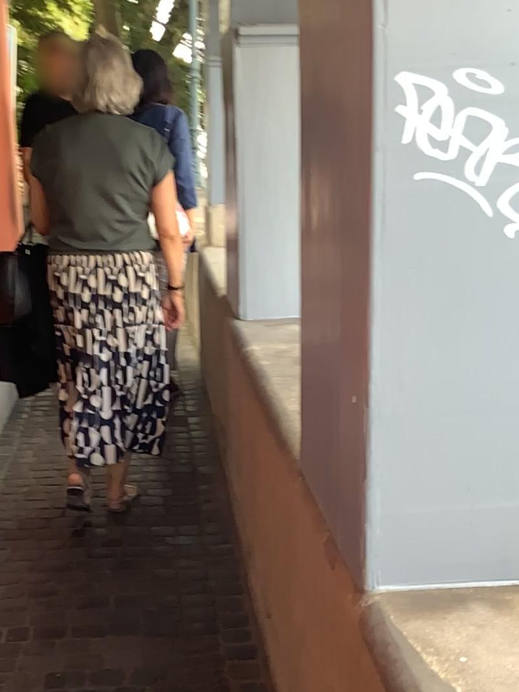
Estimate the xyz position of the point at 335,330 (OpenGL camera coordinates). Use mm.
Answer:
(120, 23, -1646)

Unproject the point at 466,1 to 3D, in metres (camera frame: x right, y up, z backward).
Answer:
(0.26, 0.44, -1.38)

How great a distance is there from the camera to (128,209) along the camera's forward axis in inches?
134

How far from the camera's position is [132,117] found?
350 centimetres

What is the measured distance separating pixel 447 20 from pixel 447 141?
15 cm

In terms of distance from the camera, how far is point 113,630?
9.42 ft

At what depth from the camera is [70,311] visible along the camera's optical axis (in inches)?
136

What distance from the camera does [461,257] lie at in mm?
1433

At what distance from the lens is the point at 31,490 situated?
389cm

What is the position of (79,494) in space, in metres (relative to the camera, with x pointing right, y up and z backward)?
(-0.65, -0.54, -3.69)

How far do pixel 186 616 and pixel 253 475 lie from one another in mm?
500

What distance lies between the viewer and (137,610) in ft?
9.81

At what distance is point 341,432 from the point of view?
1686 mm

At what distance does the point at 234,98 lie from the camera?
3.51 m
